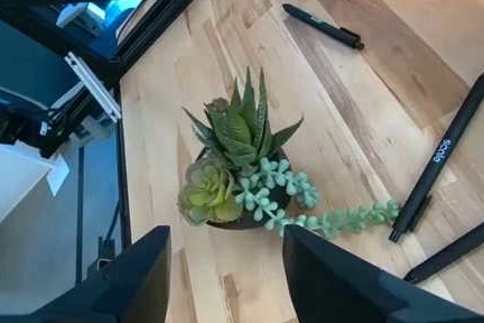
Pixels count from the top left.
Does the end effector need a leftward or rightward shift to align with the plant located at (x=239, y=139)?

right

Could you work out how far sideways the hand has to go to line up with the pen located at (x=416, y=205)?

147 mm right

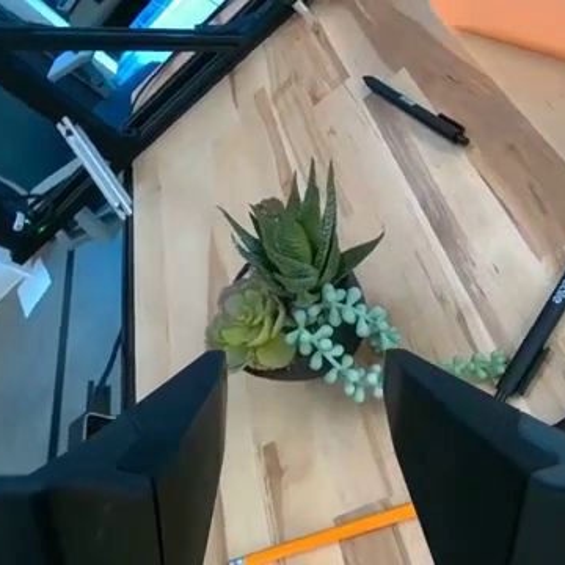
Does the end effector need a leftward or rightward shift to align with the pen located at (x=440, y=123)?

right

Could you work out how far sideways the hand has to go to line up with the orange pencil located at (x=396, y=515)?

63 mm right

